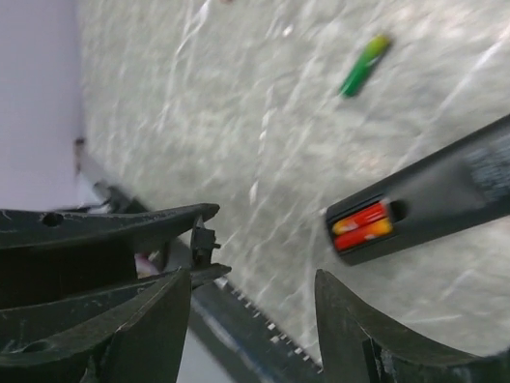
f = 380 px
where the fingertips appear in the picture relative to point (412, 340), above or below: above
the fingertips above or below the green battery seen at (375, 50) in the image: below
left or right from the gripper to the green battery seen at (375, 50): right
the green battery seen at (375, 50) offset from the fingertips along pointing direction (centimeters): 15.3
